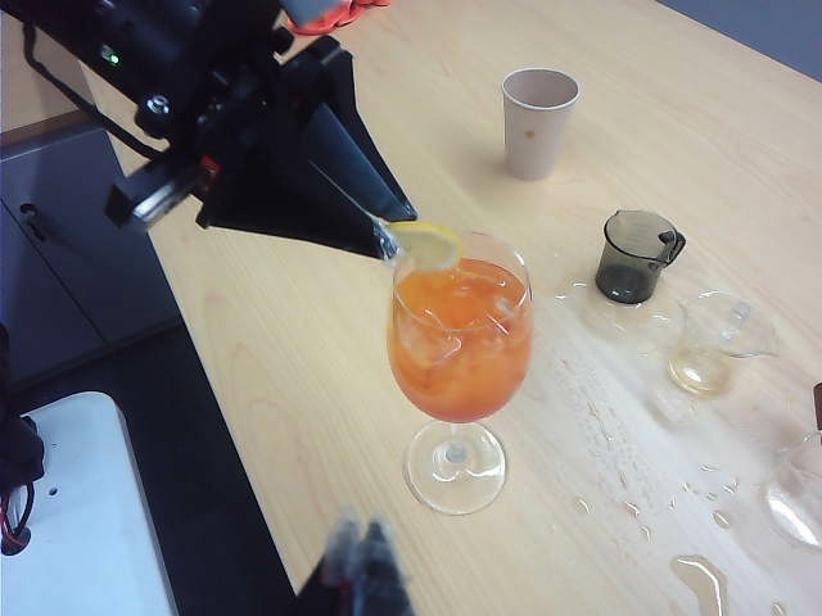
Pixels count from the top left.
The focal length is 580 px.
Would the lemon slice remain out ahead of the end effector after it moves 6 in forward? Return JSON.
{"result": true}
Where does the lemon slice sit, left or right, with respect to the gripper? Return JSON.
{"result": "right"}
